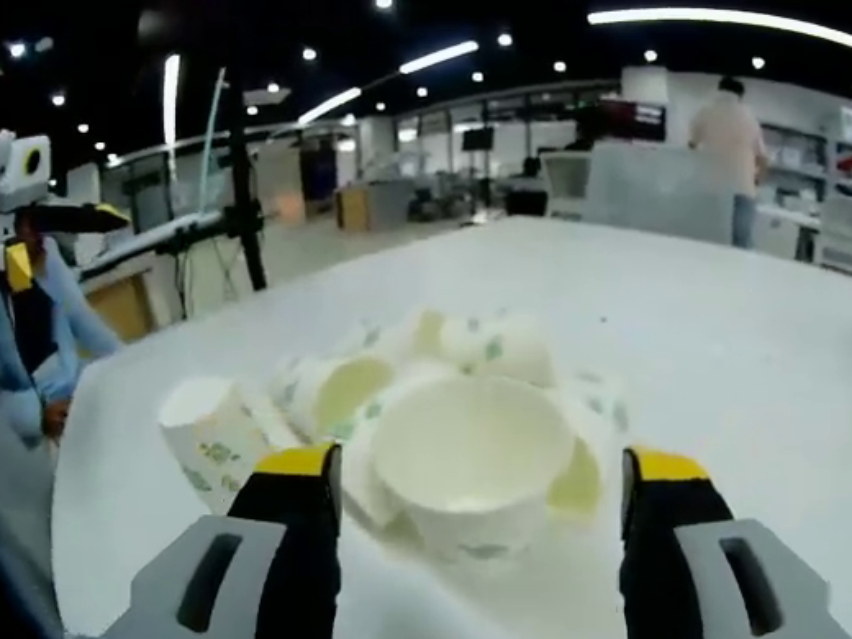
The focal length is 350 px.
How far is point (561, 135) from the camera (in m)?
5.235
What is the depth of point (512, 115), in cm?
523.6
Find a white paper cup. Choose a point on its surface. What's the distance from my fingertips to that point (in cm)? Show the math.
Where the fingertips would meet: pixel (506, 438), depth ≈ 12.8 cm
White paper cup: pixel (505, 344), depth ≈ 24.4 cm
Ahead = object depth - fingertip depth = 24.4 - 12.8 = 11.6 cm
Right of the fingertips ≈ 0.8 cm
Down from the fingertips ≈ -2.1 cm
Straight-line distance = √(ahead² + right² + down²) = √(11.6² + 0.8² + (-2.1)²) = 11.8 cm
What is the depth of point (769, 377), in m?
0.240
